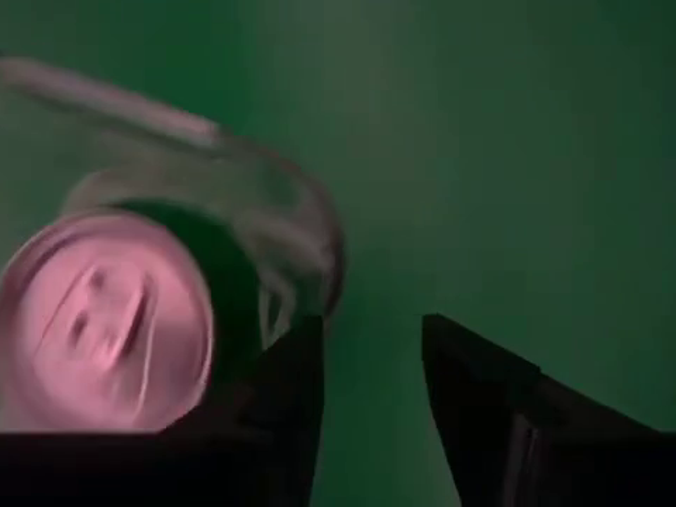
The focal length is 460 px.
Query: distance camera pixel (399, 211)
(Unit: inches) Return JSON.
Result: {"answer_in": 8.7}
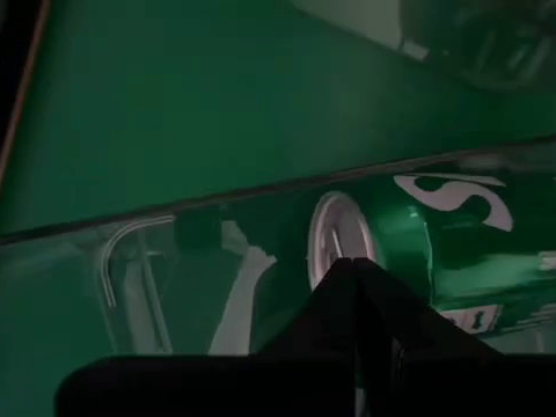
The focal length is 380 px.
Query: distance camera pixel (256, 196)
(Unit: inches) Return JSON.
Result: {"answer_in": 7.4}
